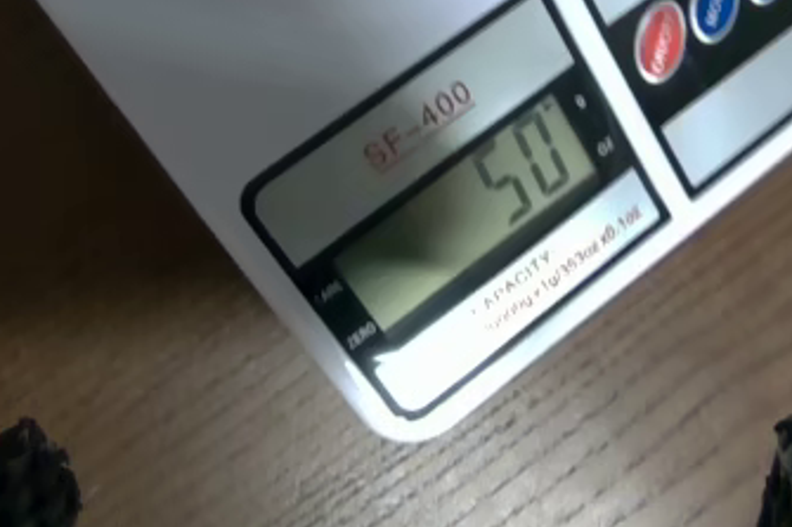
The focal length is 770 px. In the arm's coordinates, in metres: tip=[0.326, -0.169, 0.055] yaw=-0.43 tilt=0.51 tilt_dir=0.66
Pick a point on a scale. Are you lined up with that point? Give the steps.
Scale: at (474, 17)
Where the gripper would land: (356, 392)
Error right in the image: about 0.019 m
Error up in the image: about 0.068 m
Image right, in the arm's axes = (cos(yaw), sin(yaw)) = (cos(-0.43), sin(-0.43)) = (0.909, -0.417)
Image up, in the arm's axes = (-sin(yaw), cos(yaw)) = (0.417, 0.909)
Move = error right * image right + error up * image up = 0.019 * (0.909, -0.417) + 0.068 * (0.417, 0.909) = (0.046, 0.054) m
New position = tip + move = (0.326, -0.169) + (0.046, 0.054) = (0.372, -0.115) m
Length of the move = sqrt(0.046^2 + 0.054^2) = 0.071 m
Lined up (within 0.02 m)? 0.071 >= 0.02, so no
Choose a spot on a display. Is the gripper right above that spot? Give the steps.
Display: at (526, 166)
Where the gripper would land: (356, 392)
Error right in the image: about 0.031 m
Error up in the image: about 0.042 m
Image right, in the arm's axes = (cos(yaw), sin(yaw)) = (cos(-0.43), sin(-0.43)) = (0.909, -0.417)
Image up, in the arm's axes = (-sin(yaw), cos(yaw)) = (0.417, 0.909)
Move = error right * image right + error up * image up = 0.031 * (0.909, -0.417) + 0.042 * (0.417, 0.909) = (0.046, 0.025) m
New position = tip + move = (0.326, -0.169) + (0.046, 0.025) = (0.372, -0.144) m
Length of the move = sqrt(0.046^2 + 0.025^2) = 0.052 m
Lined up (within 0.02 m)? 0.052 >= 0.02, so no
